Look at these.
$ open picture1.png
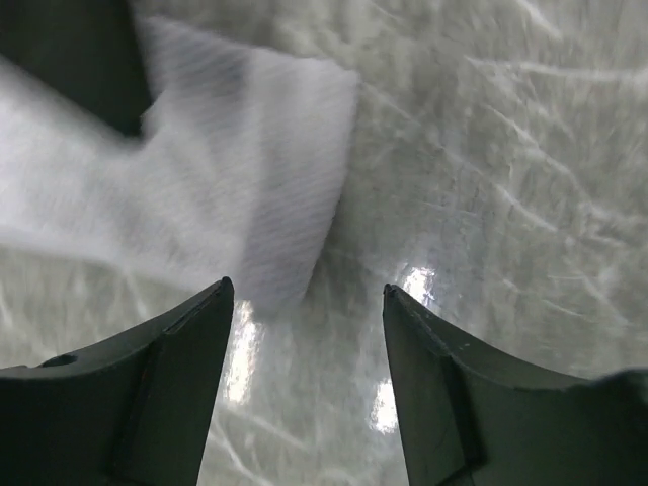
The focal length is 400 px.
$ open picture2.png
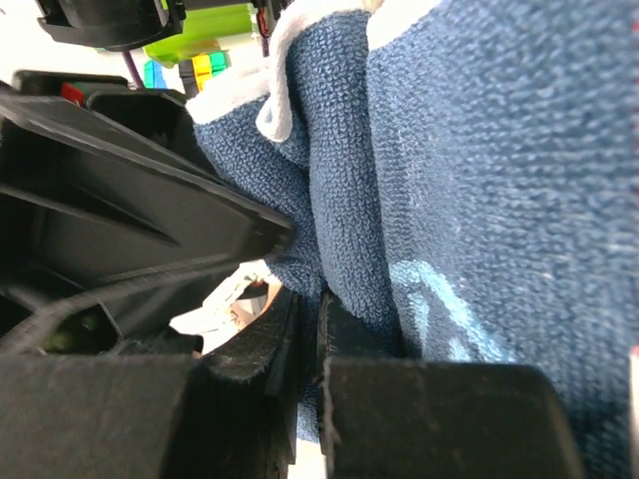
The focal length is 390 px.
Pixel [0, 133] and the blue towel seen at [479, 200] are 11.4 cm apart.
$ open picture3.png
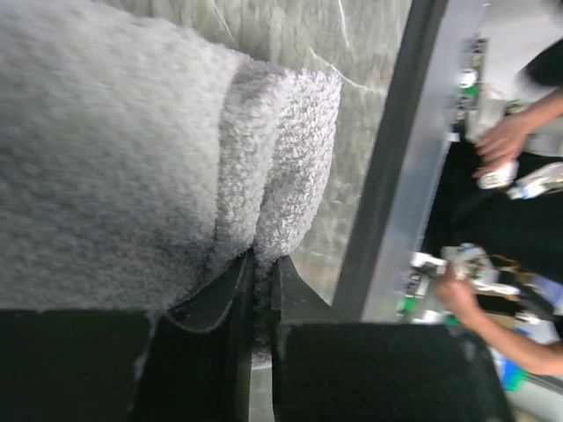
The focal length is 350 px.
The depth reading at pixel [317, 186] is 13.5 cm.
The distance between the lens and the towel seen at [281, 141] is 12.3 cm.
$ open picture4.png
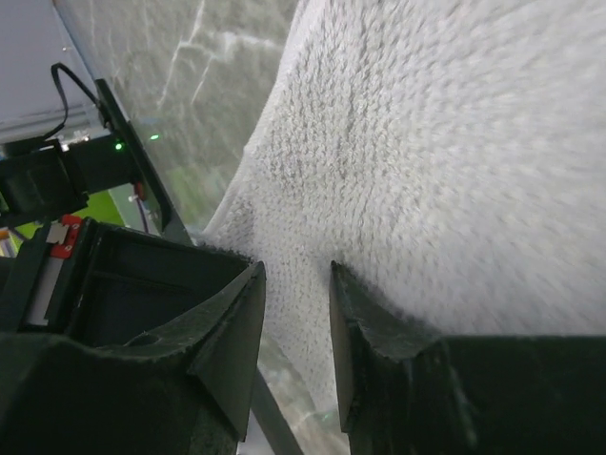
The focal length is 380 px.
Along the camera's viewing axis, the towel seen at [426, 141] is 10.3 cm out.
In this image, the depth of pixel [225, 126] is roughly 21.8 cm.
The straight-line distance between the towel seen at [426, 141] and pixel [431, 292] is 5.0 cm.
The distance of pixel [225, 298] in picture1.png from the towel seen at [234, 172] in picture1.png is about 8.7 cm.
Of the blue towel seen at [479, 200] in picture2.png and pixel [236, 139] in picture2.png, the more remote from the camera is pixel [236, 139] in picture2.png.
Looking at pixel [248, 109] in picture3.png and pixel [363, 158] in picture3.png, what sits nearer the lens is pixel [248, 109] in picture3.png.
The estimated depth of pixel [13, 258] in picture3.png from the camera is 8.2 cm.
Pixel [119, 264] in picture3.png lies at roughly 10.3 cm from the camera.
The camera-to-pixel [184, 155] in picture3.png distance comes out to 10.4 cm.
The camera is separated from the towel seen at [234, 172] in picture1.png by 20.5 cm.
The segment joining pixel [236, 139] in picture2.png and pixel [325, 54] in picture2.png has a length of 3.4 cm.
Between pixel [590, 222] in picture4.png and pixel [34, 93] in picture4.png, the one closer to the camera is pixel [590, 222] in picture4.png.
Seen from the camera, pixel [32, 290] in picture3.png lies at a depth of 8.8 cm.
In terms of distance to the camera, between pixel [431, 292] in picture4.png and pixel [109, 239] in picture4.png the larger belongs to pixel [109, 239] in picture4.png.
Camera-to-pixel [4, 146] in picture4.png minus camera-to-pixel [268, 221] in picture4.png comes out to 18.9 cm.
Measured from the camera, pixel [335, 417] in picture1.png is 21.5 cm away.
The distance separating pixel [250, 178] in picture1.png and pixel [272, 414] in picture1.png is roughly 12.7 cm.
